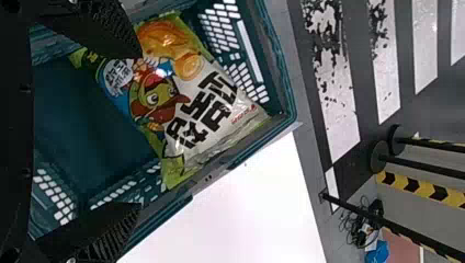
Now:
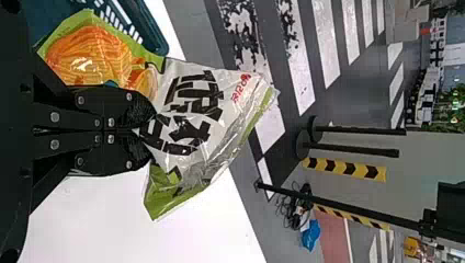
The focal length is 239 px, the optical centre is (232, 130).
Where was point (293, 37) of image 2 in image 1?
[382, 35]
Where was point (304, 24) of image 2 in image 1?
[398, 19]
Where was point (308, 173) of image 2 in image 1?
[382, 190]
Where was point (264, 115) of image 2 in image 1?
[339, 122]
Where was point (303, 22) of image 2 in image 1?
[397, 16]
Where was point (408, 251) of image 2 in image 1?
out of view
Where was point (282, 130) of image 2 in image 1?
[357, 140]
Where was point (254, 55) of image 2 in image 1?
[335, 56]
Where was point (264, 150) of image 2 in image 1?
[334, 160]
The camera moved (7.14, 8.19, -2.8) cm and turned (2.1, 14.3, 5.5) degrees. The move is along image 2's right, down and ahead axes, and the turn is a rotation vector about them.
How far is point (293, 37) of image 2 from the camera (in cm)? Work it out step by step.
In image 1: (382, 35)
Lens distortion: small
Without the rotation = (382, 35) rotated by (-2.1, -14.3, -5.5) degrees = (300, 45)
Shift in y = 45 - 37 = 8 px, too small to triangulate
Estimated depth ≈ 233.5 cm
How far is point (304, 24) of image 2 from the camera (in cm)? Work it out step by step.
In image 1: (398, 19)
Lens distortion: small
Without the rotation = (398, 19) rotated by (-2.1, -14.3, -5.5) degrees = (311, 31)
Shift in x = 311 - 304 = 7 px, too small to triangulate
Estimated depth ≈ 249.0 cm
